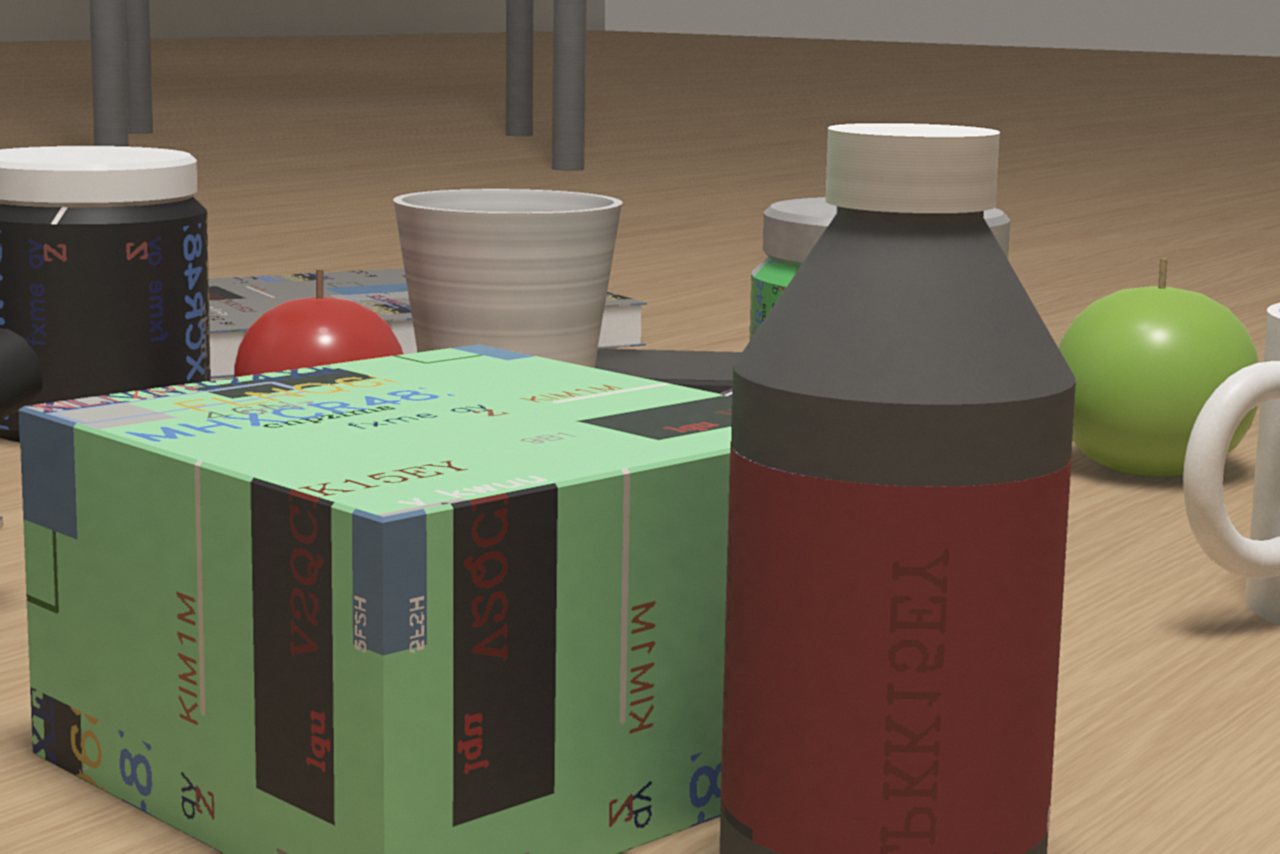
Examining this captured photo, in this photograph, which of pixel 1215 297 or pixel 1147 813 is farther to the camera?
pixel 1215 297

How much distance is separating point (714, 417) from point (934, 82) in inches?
122.94

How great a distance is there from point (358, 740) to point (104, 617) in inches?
3.32

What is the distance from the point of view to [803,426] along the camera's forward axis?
1.216 feet

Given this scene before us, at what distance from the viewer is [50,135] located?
2.118 metres

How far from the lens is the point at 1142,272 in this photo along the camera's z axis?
50.35 inches

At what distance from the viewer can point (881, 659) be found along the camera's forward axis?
0.372 m

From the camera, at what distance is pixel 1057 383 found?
0.376m

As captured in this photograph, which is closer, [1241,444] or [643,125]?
[1241,444]

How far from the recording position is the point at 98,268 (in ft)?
2.466

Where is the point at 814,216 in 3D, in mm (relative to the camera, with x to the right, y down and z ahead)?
(49, -59, 616)

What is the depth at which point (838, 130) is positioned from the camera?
1.243 feet

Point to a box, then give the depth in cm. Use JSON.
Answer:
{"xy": [386, 604], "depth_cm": 37.2}

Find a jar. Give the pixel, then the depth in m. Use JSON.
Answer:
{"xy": [104, 269], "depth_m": 0.752}

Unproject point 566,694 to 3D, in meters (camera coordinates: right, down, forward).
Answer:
(-0.014, 0.050, 0.406)

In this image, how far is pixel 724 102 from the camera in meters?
2.857

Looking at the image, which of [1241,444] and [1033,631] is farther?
[1241,444]

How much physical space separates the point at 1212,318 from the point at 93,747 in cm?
42.5

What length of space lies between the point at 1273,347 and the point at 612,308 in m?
0.446
